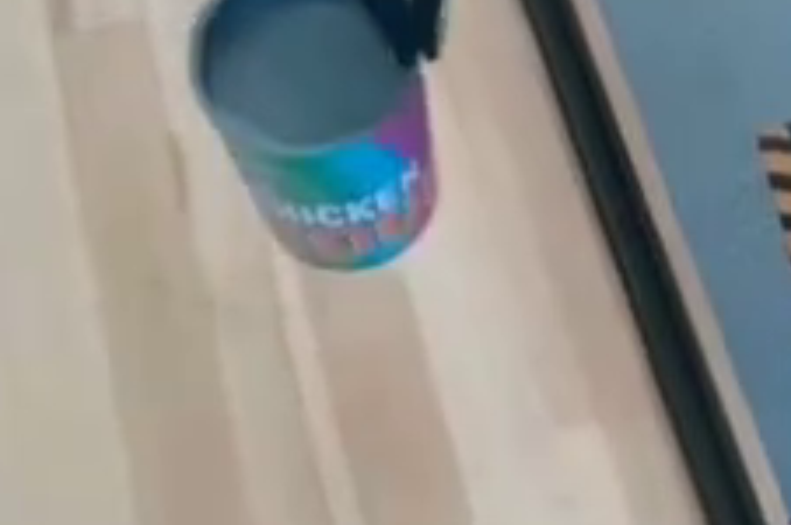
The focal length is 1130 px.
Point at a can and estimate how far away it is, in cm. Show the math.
Position in the image: (309, 92)
Edges: (235, 159), (408, 67)
Apparent size = √((408 − 235)² + (159 − 67)²) = 196 px
True size ≈ 5.5 cm
Depth = focal length × true size / apparent size = 1130 × 5.5 / 196 = 31.7 cm
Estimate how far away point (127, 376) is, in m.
0.52
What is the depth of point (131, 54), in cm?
57.3
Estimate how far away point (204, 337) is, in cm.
52.3
